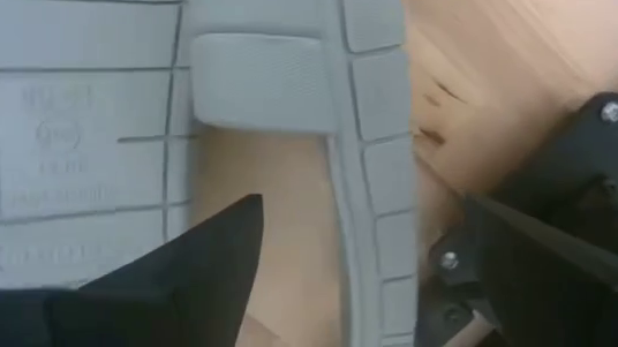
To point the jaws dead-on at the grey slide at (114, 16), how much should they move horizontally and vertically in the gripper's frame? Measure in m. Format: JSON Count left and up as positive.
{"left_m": 0.09, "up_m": 0.05}
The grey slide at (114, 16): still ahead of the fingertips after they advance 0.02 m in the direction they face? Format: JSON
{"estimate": true}
